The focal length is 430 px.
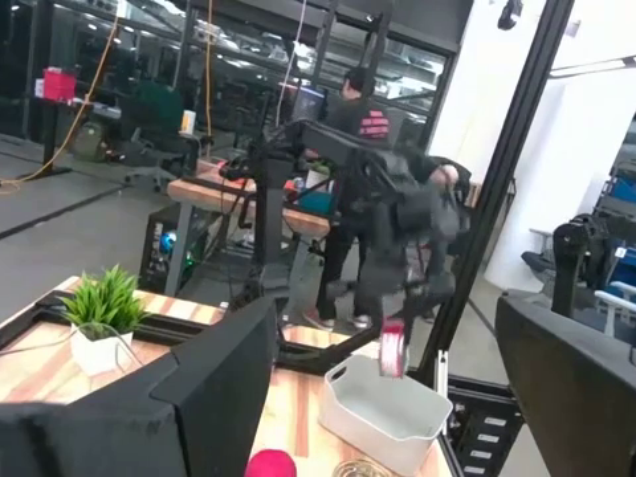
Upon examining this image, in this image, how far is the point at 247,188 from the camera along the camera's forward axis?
204.9cm

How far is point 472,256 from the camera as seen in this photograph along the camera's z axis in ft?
2.518

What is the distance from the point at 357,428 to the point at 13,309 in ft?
7.252

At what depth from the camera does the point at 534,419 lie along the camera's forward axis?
0.085 meters

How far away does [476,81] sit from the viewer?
4.401 m

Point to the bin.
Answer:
(370, 414)

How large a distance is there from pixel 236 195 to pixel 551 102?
326.3 cm

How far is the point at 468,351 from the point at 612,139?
241.4 centimetres

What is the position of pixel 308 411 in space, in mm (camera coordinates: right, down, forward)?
(-16, 293, 725)

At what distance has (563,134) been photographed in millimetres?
3725

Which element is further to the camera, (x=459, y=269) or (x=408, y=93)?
(x=408, y=93)

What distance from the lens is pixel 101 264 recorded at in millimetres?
2899

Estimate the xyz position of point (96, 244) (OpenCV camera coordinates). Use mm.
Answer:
(-1567, 44, 3167)

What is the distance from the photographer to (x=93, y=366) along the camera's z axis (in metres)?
0.680

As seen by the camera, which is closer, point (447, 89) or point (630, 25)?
point (630, 25)

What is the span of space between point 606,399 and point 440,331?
787 mm

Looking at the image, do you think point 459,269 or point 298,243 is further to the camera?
point 298,243

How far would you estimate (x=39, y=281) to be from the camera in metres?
2.521
